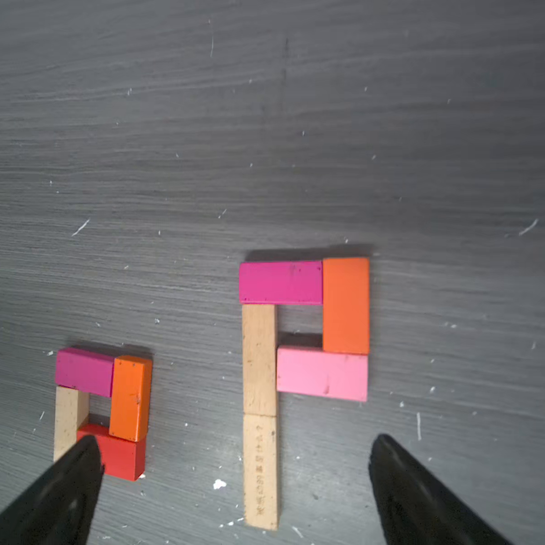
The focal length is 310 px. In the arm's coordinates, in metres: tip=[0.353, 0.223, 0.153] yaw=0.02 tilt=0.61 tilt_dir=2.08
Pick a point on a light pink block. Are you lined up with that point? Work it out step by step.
Light pink block: at (313, 371)
Where the gripper would land if lowered vertically: (298, 365)
Error right in the picture ≈ 0.010 m
Error up in the picture ≈ -0.003 m
Picture right, in the arm's axes = (cos(yaw), sin(yaw)) = (cos(0.02), sin(0.02)) = (1.000, 0.020)
Picture up, in the arm's axes = (-sin(yaw), cos(yaw)) = (-0.020, 1.000)
Move = error right × picture right + error up × picture up = 0.010 × (1.000, 0.020) + (-0.003) × (-0.020, 1.000) = (0.010, -0.003) m
New position = tip + move = (0.353, 0.223) + (0.010, -0.003) = (0.363, 0.220) m
Length of the move = √(0.010² + (-0.003)²) = 0.010 m
Lined up (within 0.02 m)? 0.010 < 0.02, so yes
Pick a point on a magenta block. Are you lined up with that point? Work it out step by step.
Magenta block: at (82, 373)
Where the gripper would land if lowered vertically: (298, 365)
Error right in the picture ≈ -0.182 m
Error up in the picture ≈ -0.017 m
Picture right, in the arm's axes = (cos(yaw), sin(yaw)) = (cos(0.02), sin(0.02)) = (1.000, 0.020)
Picture up, in the arm's axes = (-sin(yaw), cos(yaw)) = (-0.020, 1.000)
Move = error right × picture right + error up × picture up = -0.182 × (1.000, 0.020) + (-0.017) × (-0.020, 1.000) = (-0.182, -0.021) m
New position = tip + move = (0.353, 0.223) + (-0.182, -0.021) = (0.171, 0.202) m
Length of the move = √((-0.182)² + (-0.021)²) = 0.183 m
Lined up (within 0.02 m)? 0.183 ≥ 0.02, so no
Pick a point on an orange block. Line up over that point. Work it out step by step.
Orange block: at (346, 273)
Where the gripper would land if lowered vertically: (298, 365)
Error right in the picture ≈ 0.032 m
Error up in the picture ≈ 0.059 m
Picture right, in the arm's axes = (cos(yaw), sin(yaw)) = (cos(0.02), sin(0.02)) = (1.000, 0.020)
Picture up, in the arm's axes = (-sin(yaw), cos(yaw)) = (-0.020, 1.000)
Move = error right × picture right + error up × picture up = 0.032 × (1.000, 0.020) + 0.059 × (-0.020, 1.000) = (0.031, 0.060) m
New position = tip + move = (0.353, 0.223) + (0.031, 0.060) = (0.384, 0.283) m
Length of the move = √(0.031² + 0.060²) = 0.068 m
Already lined up (within 0.02 m)? 0.068 ≥ 0.02, so no
